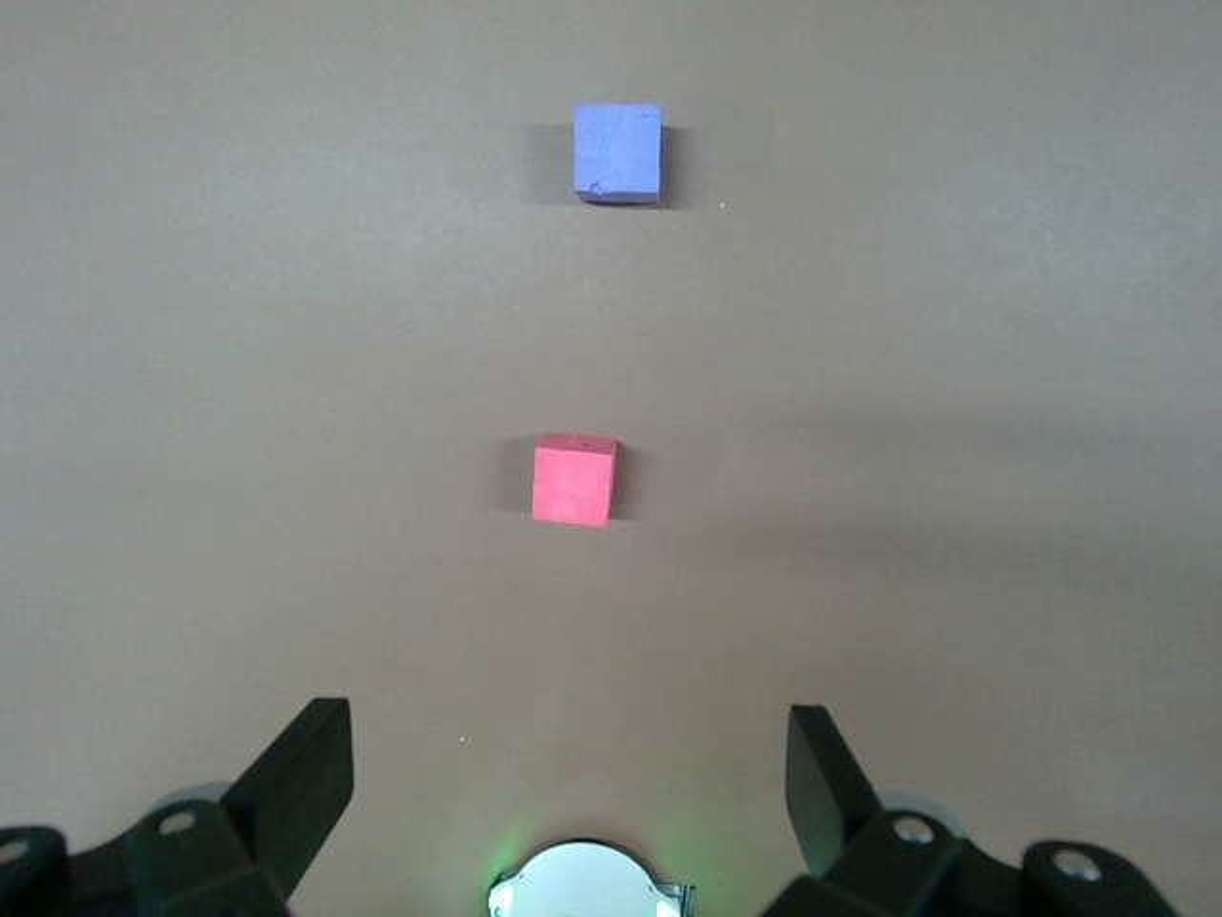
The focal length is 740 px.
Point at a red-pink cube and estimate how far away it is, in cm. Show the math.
Location: (575, 467)
Edges: (535, 474), (611, 482)
Apparent size = sqrt((611 - 535)**2 + (482 - 474)**2) = 76 px
Physical size ~ 6.0 cm
Depth = focal length * physical size / apparent size = 740 * 6.0 / 76 = 58.4 cm
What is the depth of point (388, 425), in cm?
63.5
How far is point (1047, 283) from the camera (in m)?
0.584
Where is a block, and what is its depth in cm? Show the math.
Location: (617, 138)
Edges: (575, 153), (659, 153)
Apparent size = 659 - 575 = 84 px
Physical size ~ 6.0 cm
Depth = focal length * physical size / apparent size = 740 * 6.0 / 84 = 52.9 cm
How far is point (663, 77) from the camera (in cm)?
56.2
